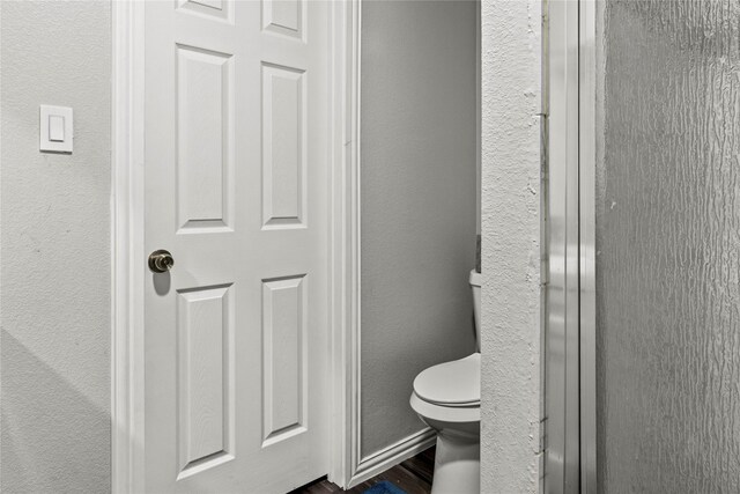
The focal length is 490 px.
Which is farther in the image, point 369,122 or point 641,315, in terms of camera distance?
point 369,122

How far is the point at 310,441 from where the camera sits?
170 centimetres

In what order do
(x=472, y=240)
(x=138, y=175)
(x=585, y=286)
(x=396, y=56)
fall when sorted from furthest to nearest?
(x=472, y=240) > (x=396, y=56) > (x=138, y=175) > (x=585, y=286)

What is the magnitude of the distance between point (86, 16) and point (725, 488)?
155 cm

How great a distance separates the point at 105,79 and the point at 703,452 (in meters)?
1.44

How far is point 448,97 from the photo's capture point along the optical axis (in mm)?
2051

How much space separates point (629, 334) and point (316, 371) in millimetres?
1221

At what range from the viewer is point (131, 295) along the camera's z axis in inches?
50.6

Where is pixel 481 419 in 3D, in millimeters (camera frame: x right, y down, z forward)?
(193, 299, 846)

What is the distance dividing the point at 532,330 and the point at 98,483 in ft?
3.88

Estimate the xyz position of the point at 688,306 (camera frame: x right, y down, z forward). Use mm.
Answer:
(389, 72, 596)

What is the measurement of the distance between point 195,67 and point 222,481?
1.24 m

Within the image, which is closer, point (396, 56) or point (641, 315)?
point (641, 315)

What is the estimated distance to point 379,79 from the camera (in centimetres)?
176

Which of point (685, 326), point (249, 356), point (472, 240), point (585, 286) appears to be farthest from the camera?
point (472, 240)

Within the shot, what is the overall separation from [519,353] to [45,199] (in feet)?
3.68

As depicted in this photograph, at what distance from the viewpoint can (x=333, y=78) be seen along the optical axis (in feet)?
5.47

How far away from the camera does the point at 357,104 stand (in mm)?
1677

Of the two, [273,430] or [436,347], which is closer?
[273,430]

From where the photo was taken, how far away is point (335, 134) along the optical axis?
1.68 meters

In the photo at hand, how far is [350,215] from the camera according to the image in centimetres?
168

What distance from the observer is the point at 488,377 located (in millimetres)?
822

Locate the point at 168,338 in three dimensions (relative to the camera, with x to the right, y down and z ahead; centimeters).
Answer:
(-57, 26, 138)
